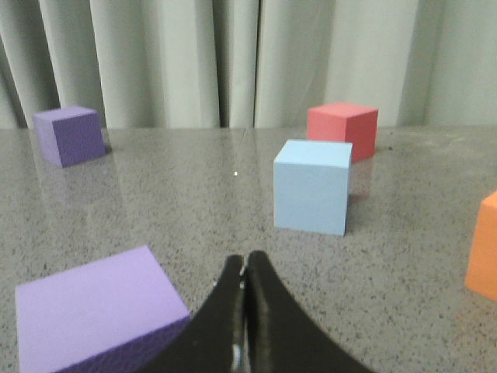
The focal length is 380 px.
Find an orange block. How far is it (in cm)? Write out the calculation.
Position in the image: (482, 267)
Edge pixels: (481, 203), (481, 294)
Apparent span = 294 - 203 = 91 px
Actual span ≈ 6.1 cm
Distance from the camera = focal length * actual span / apparent span = 380 * 6.1 / 91 = 25.5 cm
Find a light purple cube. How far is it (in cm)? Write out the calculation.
Position in the image: (67, 131)
Edge pixels: (40, 142), (100, 129)
Apparent span = sqrt((100 - 40)^2 + (142 - 129)^2) = 61 px
Actual span ≈ 7.7 cm
Distance from the camera = focal length * actual span / apparent span = 380 * 7.7 / 61 = 48.0 cm
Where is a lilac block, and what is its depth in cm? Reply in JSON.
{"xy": [102, 315], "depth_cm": 15.5}
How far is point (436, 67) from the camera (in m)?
0.61
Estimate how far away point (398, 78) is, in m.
0.59
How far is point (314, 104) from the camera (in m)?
0.64
